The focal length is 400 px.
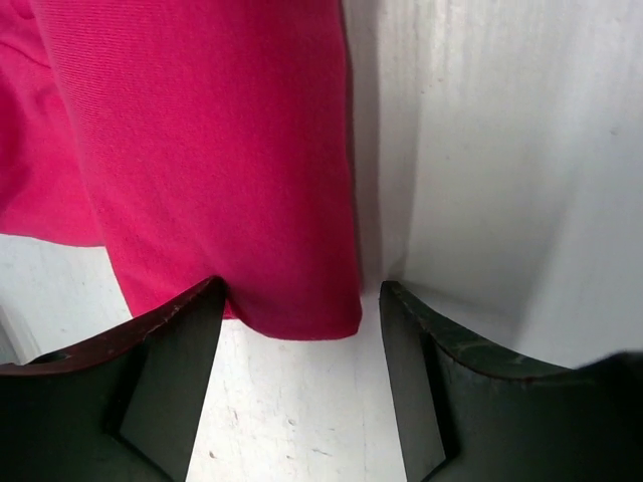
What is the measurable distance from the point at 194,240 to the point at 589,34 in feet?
0.411

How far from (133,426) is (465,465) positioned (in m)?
0.065

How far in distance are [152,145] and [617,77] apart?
5.01 inches

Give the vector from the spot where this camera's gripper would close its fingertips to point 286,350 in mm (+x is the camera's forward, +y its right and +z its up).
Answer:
(45, -8, -36)

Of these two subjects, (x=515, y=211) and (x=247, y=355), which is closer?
(x=515, y=211)

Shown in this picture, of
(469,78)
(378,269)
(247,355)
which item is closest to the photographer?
(469,78)

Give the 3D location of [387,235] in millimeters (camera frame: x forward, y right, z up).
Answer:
(141, 26, 3)

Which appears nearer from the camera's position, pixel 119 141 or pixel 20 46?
pixel 119 141

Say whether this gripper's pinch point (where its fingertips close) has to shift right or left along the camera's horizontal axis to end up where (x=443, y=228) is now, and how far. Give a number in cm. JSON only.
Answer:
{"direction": "right", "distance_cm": 4.8}

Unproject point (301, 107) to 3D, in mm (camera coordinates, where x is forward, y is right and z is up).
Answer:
(107, -3, 37)

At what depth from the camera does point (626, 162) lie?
0.100 m

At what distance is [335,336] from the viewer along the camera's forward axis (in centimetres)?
14.4

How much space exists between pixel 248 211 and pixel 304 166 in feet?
0.074

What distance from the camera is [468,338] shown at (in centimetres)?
9.0

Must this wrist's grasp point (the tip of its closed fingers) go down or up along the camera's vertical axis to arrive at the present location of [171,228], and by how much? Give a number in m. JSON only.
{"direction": "up", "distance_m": 0.022}

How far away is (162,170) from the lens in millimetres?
125

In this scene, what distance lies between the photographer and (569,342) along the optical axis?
5.04 inches

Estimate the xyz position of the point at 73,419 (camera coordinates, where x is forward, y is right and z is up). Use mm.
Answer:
(61, -38, -27)

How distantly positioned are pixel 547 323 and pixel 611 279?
0.94 inches

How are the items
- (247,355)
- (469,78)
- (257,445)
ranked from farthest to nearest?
(257,445), (247,355), (469,78)

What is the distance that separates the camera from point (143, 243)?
14.4 centimetres

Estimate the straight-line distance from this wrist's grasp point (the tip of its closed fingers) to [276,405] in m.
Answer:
0.102

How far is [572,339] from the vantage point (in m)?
0.127

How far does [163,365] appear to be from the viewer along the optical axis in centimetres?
9.5

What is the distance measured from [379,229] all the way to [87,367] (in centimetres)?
10.0

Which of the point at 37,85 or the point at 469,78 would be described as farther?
the point at 37,85

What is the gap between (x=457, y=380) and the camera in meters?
0.068
